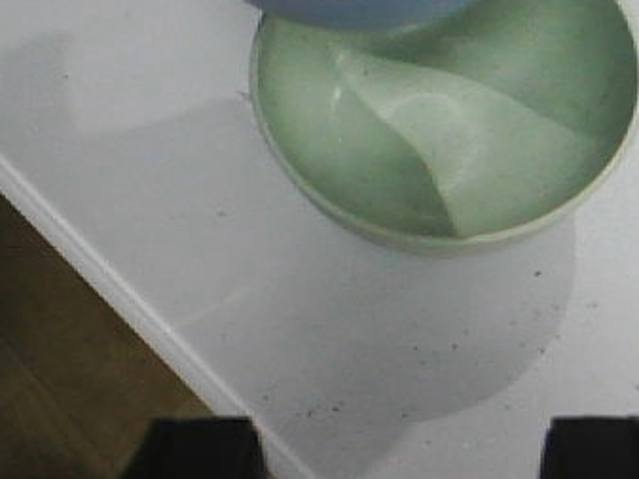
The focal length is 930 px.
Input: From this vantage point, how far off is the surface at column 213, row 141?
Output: 14.9 inches
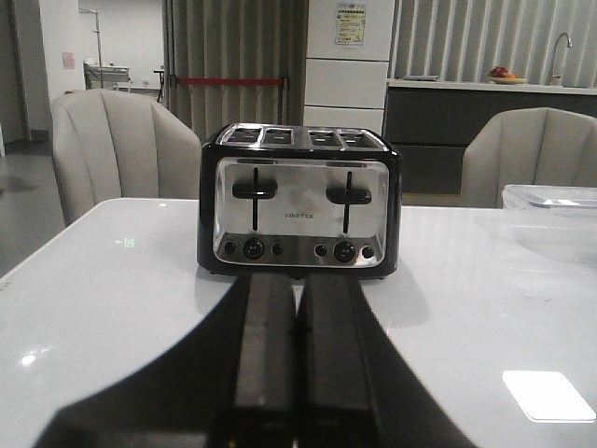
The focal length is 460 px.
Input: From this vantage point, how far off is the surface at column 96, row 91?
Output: 59.3 inches
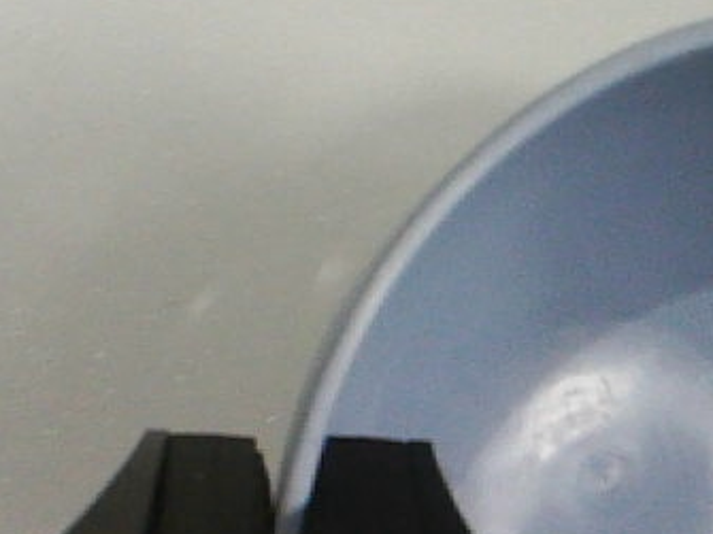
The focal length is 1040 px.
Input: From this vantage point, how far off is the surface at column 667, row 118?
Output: 5.5 inches
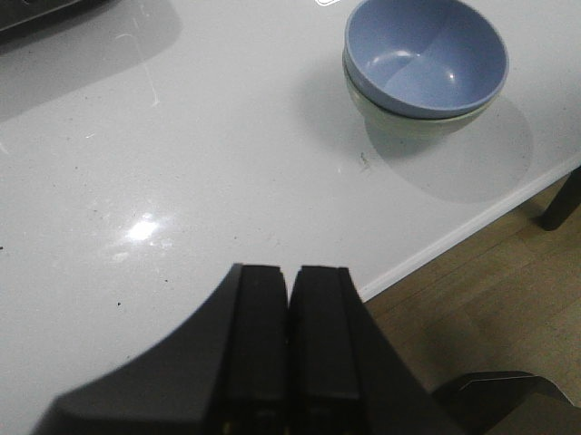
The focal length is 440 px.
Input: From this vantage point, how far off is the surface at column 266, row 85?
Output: 17.4 inches
